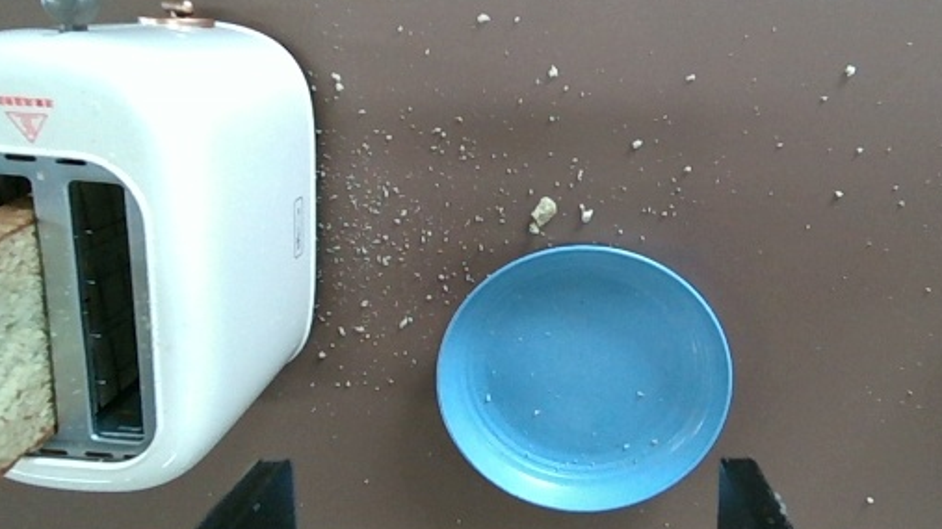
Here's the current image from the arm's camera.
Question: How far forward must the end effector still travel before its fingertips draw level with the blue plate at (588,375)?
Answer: About 0.331 meters, forward only.

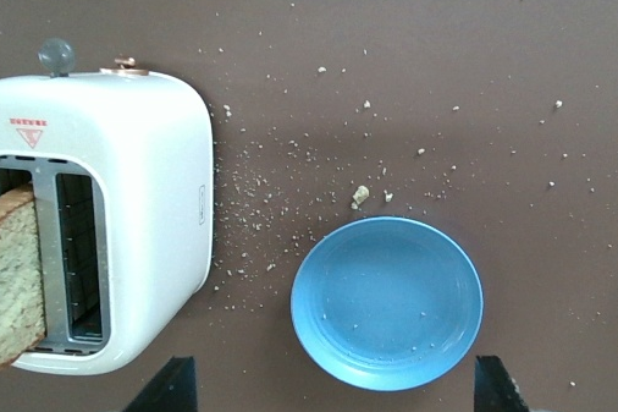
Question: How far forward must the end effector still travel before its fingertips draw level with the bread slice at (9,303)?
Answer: About 0.147 meters, forward only.

